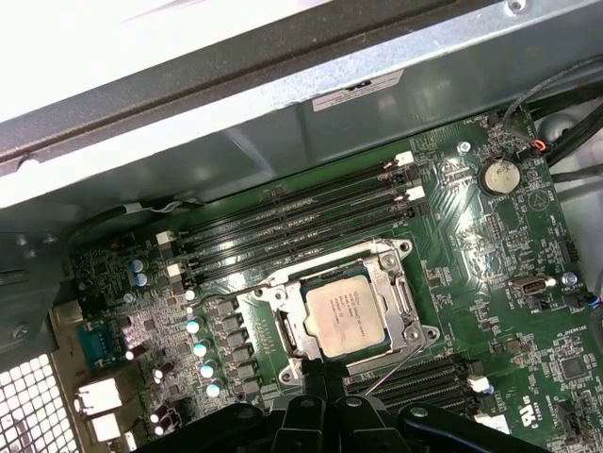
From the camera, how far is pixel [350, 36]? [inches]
About 3.2in.

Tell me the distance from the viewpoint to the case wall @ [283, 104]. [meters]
About 0.083m.

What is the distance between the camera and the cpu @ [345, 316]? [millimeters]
About 222mm.

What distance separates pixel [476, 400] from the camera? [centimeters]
About 21.2cm.

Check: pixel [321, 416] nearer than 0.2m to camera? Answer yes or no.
Yes.

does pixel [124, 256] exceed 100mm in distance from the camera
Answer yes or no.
Yes.

